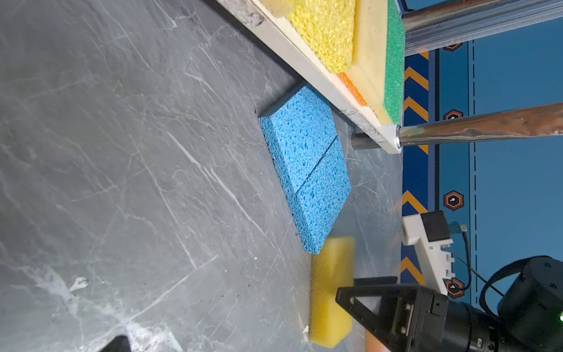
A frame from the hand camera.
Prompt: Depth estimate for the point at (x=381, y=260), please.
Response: Somewhere near 566 mm.

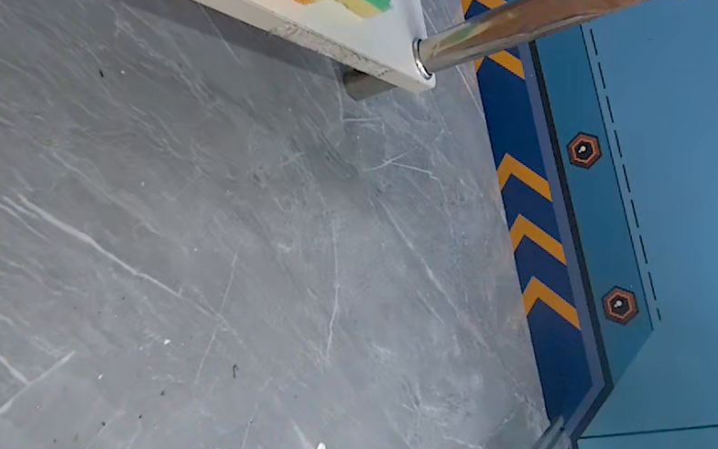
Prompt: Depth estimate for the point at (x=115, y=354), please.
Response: Somewhere near 277 mm.

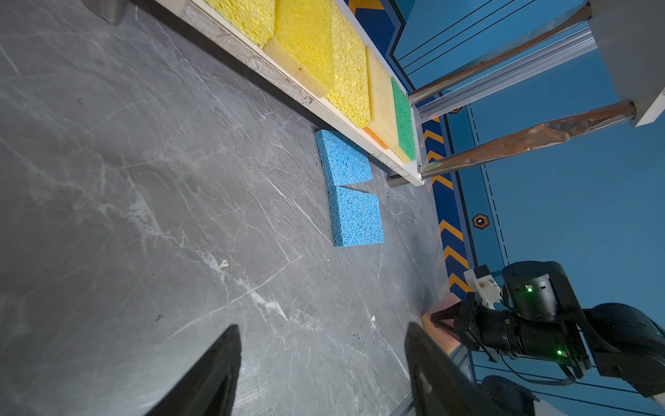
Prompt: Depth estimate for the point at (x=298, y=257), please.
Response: Somewhere near 260 mm.

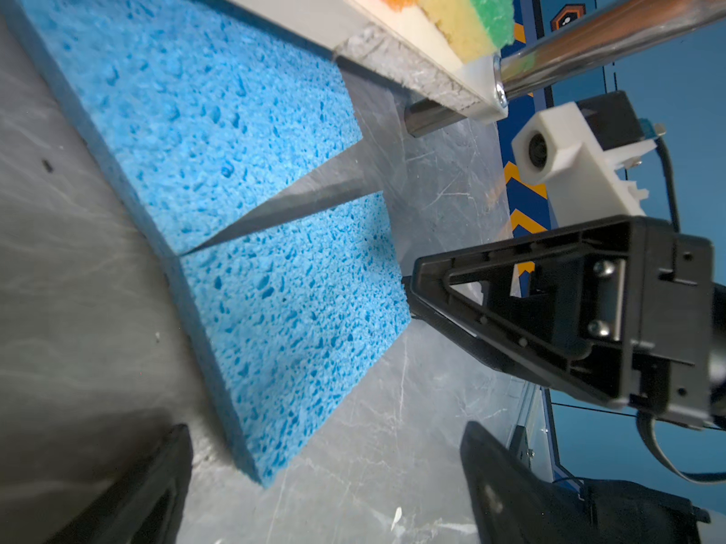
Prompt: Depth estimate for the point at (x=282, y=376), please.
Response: Somewhere near 108 mm.

